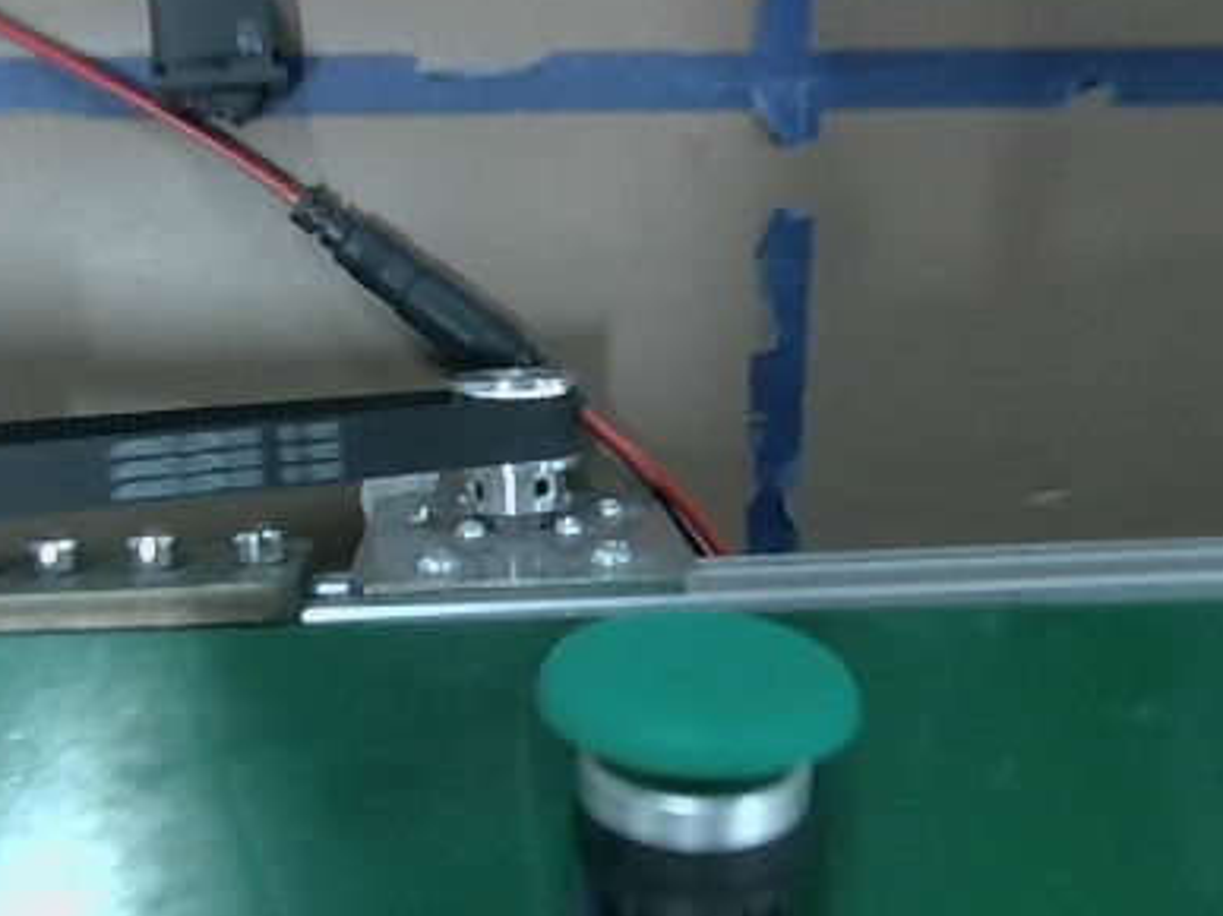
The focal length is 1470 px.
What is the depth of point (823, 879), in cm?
21.0
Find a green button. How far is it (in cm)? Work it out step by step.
Location: (699, 699)
Opposite edges: (538, 699), (857, 699)
Apparent size = 857 - 538 = 319 px
Actual size ≈ 4.3 cm
Depth = focal length · actual size / apparent size = 1470 · 4.3 / 319 = 19.8 cm
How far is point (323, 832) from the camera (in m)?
0.207
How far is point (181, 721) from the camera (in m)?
0.202
